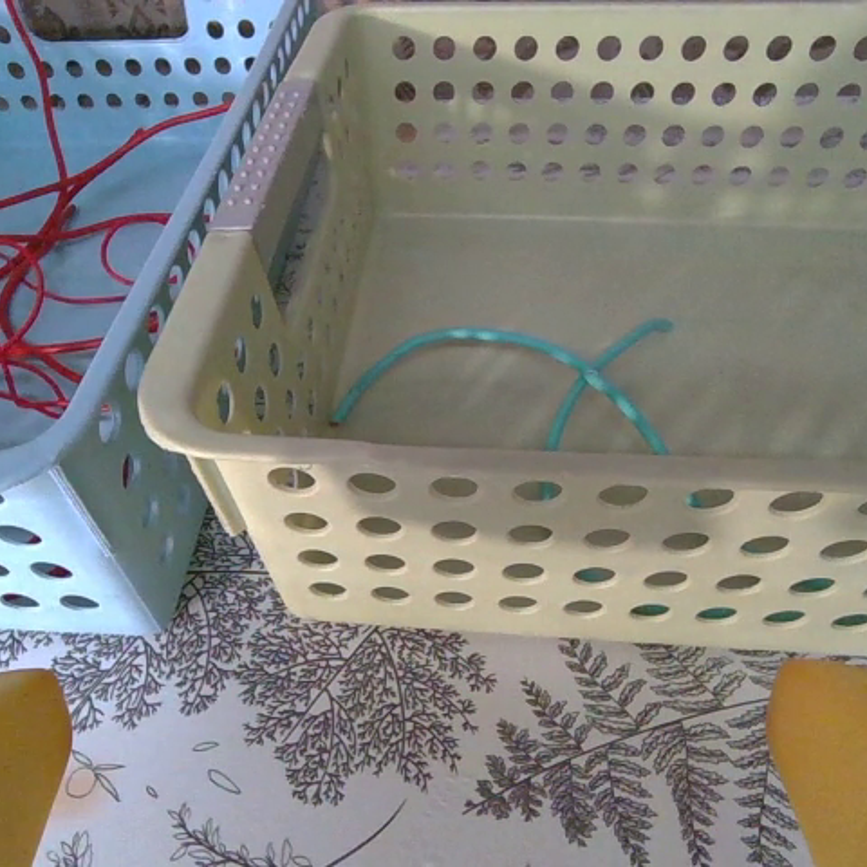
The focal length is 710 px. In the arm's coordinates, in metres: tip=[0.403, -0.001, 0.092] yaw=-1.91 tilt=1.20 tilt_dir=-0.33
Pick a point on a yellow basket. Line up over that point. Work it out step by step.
Yellow basket: at (587, 542)
Where the gripper would land: (430, 849)
Offset right in the image ≈ 0.033 m
Offset up in the image ≈ 0.040 m
Image right, in the arm's axes = (cos(yaw), sin(yaw)) = (cos(-1.91), sin(-1.91)) = (-0.333, -0.943)
Image up, in the arm's axes = (-sin(yaw), cos(yaw)) = (0.943, -0.333)
Move = offset right × image right + offset up × image up = 0.033 × (-0.333, -0.943) + 0.040 × (0.943, -0.333) = (0.027, -0.044) m
New position = tip + move = (0.403, -0.001) + (0.027, -0.044) = (0.430, -0.045) m
Distance to move = √(0.027² + (-0.044)²) = 0.052 m
Already lined up (within 0.02 m)? 0.052 ≥ 0.02, so no
